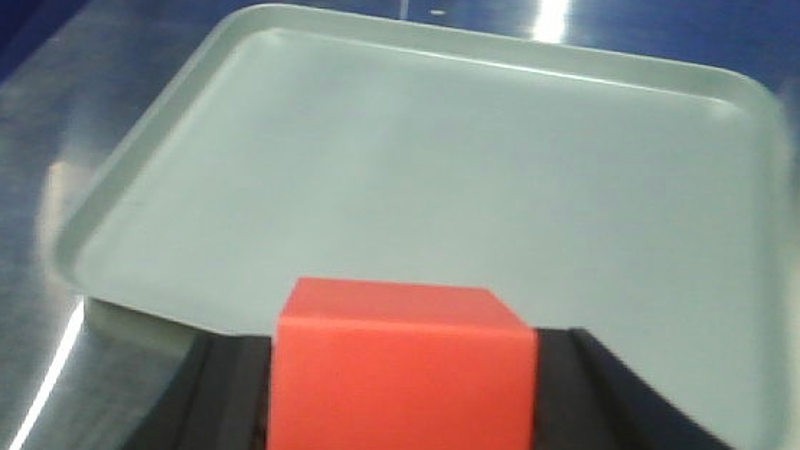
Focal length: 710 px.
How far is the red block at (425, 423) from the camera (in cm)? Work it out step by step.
Physical size ≈ 3.4 cm
Opposite edges: (268, 416), (533, 428)
Size in the image = √((533 − 268)² + (428 − 416)²) = 265 px
Depth = focal length × physical size / size in the image = 710 × 3.4 / 265 = 9.1 cm
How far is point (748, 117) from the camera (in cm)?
38.5
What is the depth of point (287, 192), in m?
0.374
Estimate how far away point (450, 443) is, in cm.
9.3
